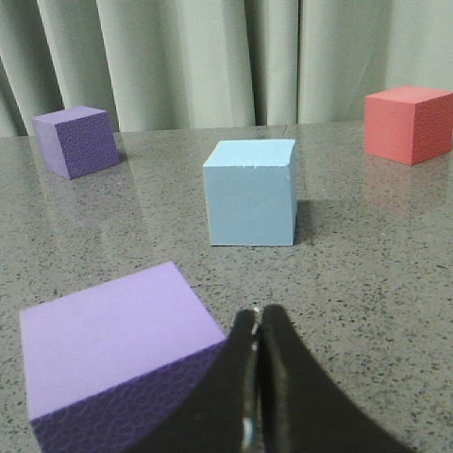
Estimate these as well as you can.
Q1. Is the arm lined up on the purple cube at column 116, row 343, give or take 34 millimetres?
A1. No

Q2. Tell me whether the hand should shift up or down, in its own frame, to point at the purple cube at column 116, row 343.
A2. Down

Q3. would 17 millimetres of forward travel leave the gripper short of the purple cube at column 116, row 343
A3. Yes

